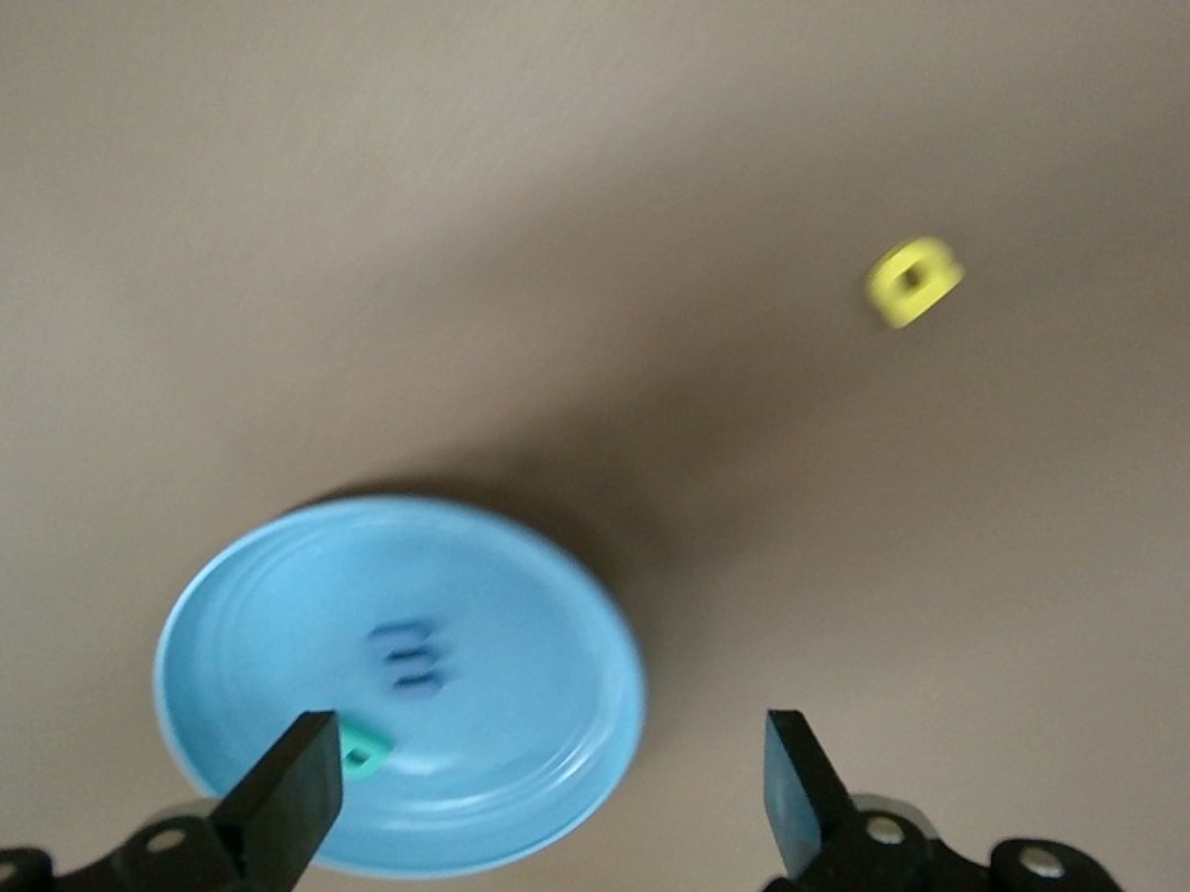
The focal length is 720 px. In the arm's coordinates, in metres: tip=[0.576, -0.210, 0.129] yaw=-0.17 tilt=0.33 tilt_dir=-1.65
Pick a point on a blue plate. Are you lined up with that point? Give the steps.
Blue plate: pixel (473, 660)
Spot straight below the gripper: (561, 475)
Gap right in the image ~ -0.042 m
Gap up in the image ~ -0.081 m
Image right, in the arm's axes = (cos(yaw), sin(yaw)) = (cos(-0.17), sin(-0.17)) = (0.986, -0.169)
Image up, in the arm's axes = (-sin(yaw), cos(yaw)) = (0.169, 0.986)
Move = gap right * image right + gap up * image up = -0.042 * (0.986, -0.169) + (-0.081) * (0.169, 0.986) = (-0.055, -0.073) m
New position = tip + move = (0.576, -0.210) + (-0.055, -0.073) = (0.521, -0.283) m
Distance to move = sqrt((-0.055)**2 + (-0.073)**2) = 0.091 m
Lined up (within 0.02 m)? 0.091 >= 0.02, so no
